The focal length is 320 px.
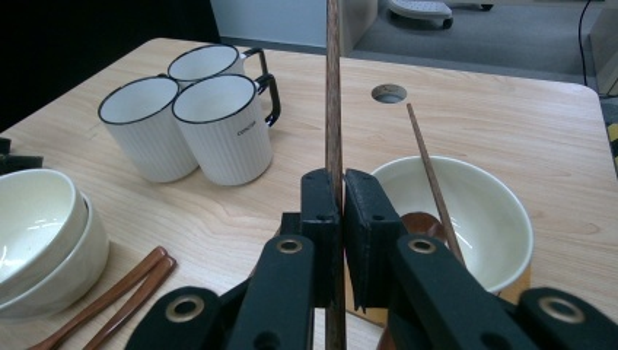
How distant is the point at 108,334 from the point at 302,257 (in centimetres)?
27.6

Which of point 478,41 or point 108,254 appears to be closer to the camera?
point 108,254

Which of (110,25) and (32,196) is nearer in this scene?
(32,196)

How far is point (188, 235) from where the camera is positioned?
1.062ft

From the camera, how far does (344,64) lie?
521mm

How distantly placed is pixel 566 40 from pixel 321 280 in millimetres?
2084

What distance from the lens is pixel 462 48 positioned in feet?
5.357

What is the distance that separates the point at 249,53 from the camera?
413 mm

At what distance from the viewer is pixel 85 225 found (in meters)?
0.263

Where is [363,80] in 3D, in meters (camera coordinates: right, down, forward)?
(0.085, -0.142, 0.480)

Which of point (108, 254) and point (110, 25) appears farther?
point (110, 25)

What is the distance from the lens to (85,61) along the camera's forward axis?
1330 millimetres

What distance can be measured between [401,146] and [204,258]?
250mm

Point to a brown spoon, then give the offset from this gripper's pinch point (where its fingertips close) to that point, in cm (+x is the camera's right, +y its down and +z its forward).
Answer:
(423, 222), offset (9.2, 3.5, 16.3)

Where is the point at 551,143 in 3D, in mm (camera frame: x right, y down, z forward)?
(272, -35, 350)

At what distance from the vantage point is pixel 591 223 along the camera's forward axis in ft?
0.920

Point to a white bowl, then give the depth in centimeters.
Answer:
(484, 212), 25.3 centimeters

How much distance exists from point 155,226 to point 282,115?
0.216 m

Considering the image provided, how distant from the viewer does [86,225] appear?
0.866 ft
